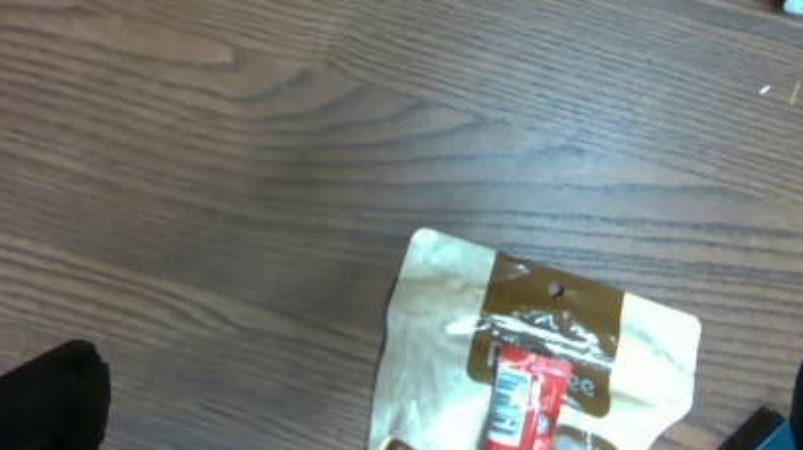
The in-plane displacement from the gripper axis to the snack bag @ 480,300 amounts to 1.9 cm to the right and 13.2 cm down.
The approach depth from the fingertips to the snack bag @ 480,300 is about 18.1 cm.
